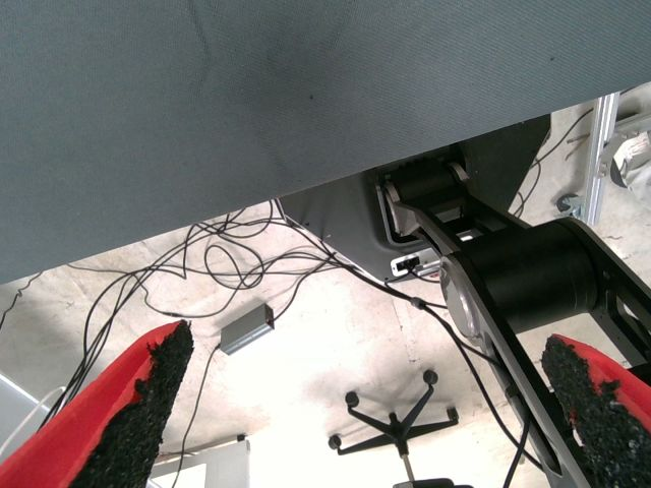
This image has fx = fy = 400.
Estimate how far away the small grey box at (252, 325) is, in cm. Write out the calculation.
Actual size ≈ 23.3 cm
Opposite edges: (220, 344), (273, 313)
Apparent size = √((273 - 220)² + (344 - 313)²) = 61 px
Depth = focal length × actual size / apparent size = 400 × 23.3 / 61 = 152.8 cm
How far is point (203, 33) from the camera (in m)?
0.145
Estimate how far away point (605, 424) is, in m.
0.074
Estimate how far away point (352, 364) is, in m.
1.741
